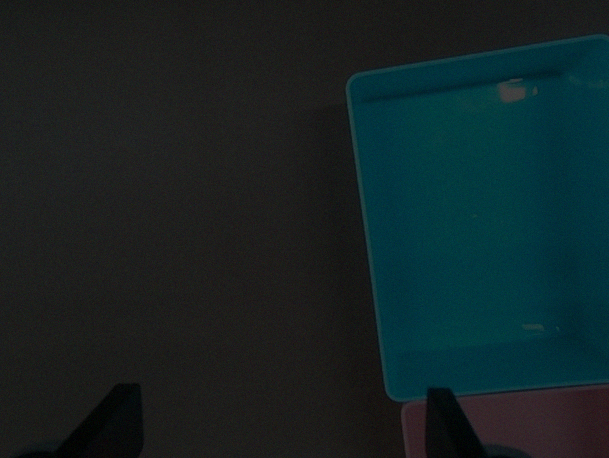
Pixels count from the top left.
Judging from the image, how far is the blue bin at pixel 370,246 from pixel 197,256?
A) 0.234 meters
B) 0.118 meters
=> A) 0.234 meters
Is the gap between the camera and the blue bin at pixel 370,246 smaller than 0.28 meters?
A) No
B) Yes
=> A) No
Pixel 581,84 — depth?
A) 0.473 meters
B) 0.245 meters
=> A) 0.473 meters
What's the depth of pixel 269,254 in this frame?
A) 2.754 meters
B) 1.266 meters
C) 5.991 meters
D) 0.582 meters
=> D) 0.582 meters
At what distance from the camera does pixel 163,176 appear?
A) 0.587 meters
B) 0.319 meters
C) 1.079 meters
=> A) 0.587 meters
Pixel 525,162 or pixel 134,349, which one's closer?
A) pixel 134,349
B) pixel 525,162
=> B) pixel 525,162
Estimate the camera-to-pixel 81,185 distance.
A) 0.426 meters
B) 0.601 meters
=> B) 0.601 meters
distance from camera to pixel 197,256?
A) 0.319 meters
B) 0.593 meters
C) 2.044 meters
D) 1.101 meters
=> B) 0.593 meters
